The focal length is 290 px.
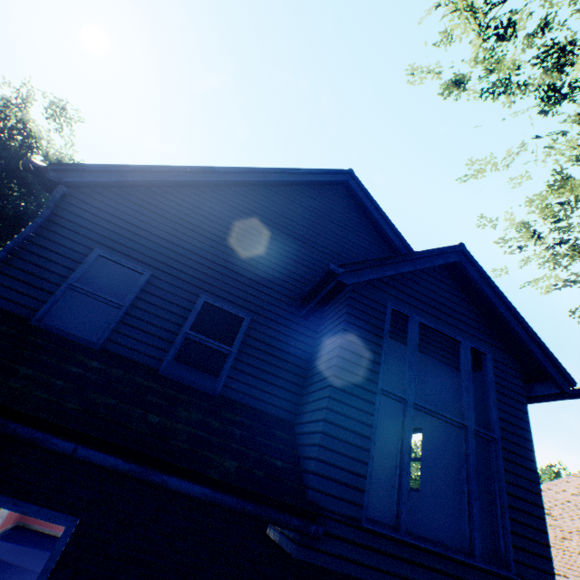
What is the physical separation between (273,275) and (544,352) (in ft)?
18.4

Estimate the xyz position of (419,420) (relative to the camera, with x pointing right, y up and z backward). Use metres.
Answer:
(3.79, -3.84, -8.51)

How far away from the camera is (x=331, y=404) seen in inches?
168

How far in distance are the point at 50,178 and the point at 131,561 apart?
6.00 meters

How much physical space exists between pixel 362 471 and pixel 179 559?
8.75ft

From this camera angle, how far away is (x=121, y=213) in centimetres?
572

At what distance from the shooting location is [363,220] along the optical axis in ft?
27.1

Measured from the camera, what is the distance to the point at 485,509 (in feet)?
17.6

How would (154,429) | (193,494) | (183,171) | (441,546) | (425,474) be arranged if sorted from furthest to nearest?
(425,474), (183,171), (441,546), (154,429), (193,494)

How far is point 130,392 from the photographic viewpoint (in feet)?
13.0

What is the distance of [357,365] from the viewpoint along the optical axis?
4.73 meters

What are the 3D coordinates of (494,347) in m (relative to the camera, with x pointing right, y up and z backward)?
(4.29, -1.21, -6.08)

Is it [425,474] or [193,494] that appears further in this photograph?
[425,474]

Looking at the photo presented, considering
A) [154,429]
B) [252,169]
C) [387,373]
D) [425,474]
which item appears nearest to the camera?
[154,429]

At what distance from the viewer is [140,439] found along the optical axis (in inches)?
131

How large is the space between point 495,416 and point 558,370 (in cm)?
168

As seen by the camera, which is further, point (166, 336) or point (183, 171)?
point (183, 171)

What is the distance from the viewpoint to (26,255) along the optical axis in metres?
4.79

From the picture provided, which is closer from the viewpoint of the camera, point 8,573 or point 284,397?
point 284,397

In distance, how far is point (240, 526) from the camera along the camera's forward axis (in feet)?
13.7

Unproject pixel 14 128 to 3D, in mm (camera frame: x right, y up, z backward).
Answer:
(-26319, 15479, -27750)

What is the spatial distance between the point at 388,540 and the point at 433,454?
4.68 metres

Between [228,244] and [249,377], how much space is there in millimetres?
2849
